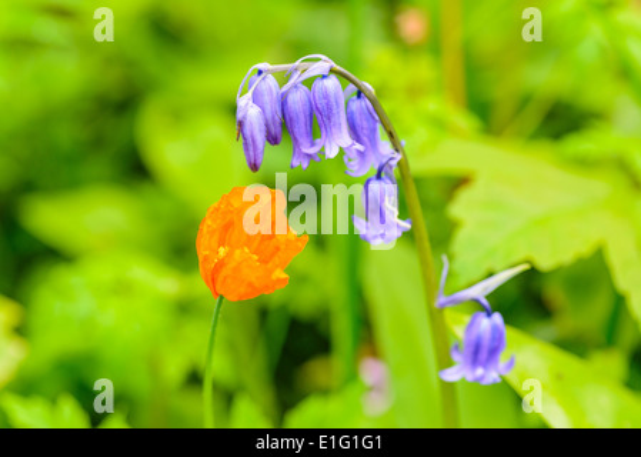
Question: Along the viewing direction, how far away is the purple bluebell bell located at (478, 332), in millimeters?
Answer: 223 millimeters.

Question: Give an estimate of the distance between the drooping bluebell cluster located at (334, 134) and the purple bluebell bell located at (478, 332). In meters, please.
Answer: 0.049 meters.

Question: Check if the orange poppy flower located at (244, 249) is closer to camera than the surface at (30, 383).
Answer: Yes.

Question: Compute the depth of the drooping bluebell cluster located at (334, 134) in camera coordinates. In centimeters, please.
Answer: 21.7 centimeters.

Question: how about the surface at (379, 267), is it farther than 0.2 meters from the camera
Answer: Yes.

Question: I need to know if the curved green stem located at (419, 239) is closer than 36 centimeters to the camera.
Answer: Yes.

